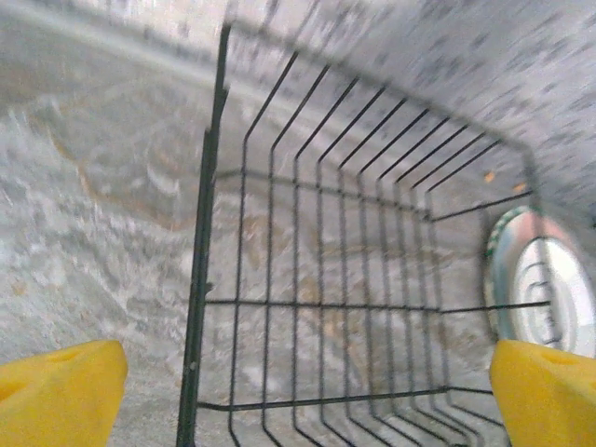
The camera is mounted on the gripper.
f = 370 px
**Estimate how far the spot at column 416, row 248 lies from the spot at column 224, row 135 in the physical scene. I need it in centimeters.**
about 25.1cm

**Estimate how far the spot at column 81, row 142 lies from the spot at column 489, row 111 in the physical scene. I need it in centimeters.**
about 41.7cm

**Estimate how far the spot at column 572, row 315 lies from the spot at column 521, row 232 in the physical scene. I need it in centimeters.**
about 15.2cm

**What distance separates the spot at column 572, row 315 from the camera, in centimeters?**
about 51.8cm

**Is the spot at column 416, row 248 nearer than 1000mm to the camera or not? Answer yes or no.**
yes

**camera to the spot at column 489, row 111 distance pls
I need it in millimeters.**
about 421mm

